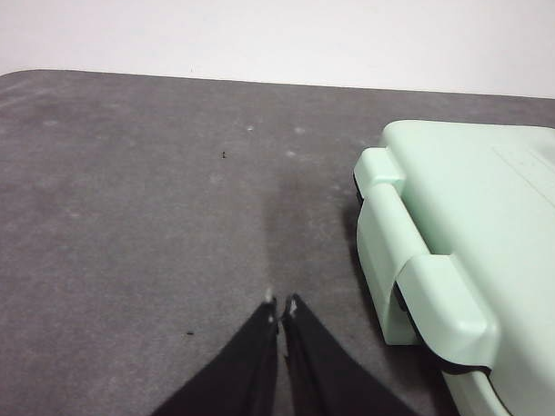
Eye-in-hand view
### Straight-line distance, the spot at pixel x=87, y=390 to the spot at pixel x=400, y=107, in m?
0.56 meters

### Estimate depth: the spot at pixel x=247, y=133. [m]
0.51 meters

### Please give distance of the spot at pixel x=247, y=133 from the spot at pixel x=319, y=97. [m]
0.19 meters

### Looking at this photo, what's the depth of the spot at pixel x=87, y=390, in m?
0.22 meters

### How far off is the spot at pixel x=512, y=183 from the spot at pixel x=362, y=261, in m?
0.11 meters

